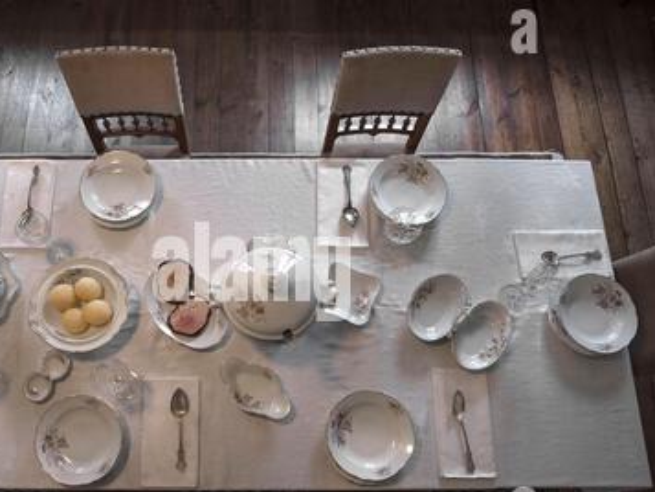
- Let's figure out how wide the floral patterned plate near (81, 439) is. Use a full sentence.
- For the floral patterned plate near (81, 439), the width is 24 centimetres.
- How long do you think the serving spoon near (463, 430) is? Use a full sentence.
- The actual length of the serving spoon near (463, 430) is close to 22 centimetres.
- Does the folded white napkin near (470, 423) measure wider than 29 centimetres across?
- No.
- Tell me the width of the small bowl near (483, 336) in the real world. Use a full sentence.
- The estimated width of the small bowl near (483, 336) is 14 centimetres.
